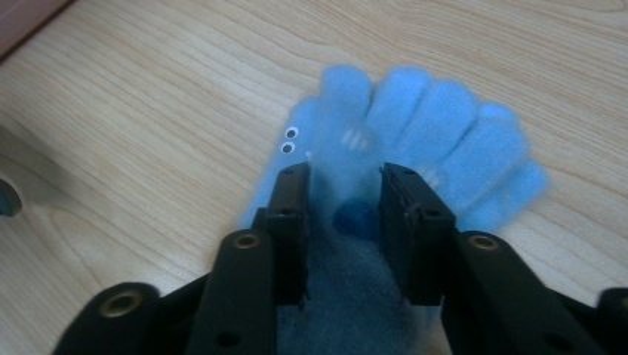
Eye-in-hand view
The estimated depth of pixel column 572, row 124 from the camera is 13.1 centimeters.
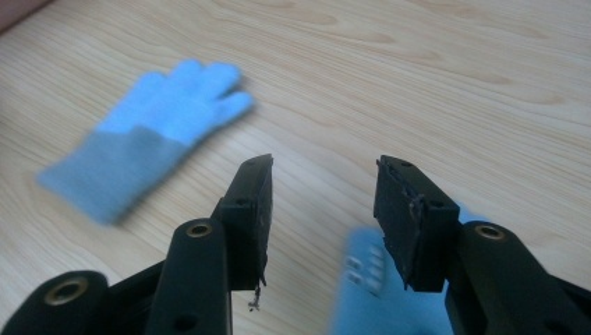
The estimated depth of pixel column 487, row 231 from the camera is 6.9 centimeters.
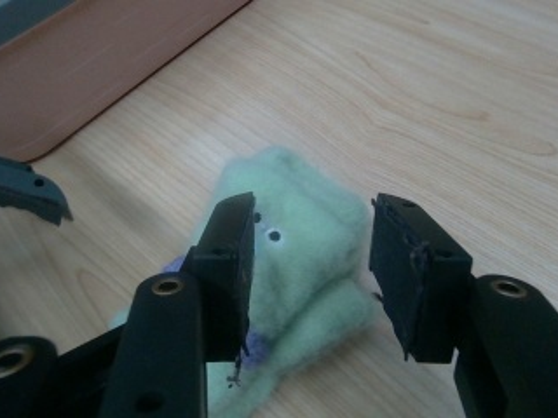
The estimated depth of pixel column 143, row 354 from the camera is 5.2 centimeters.
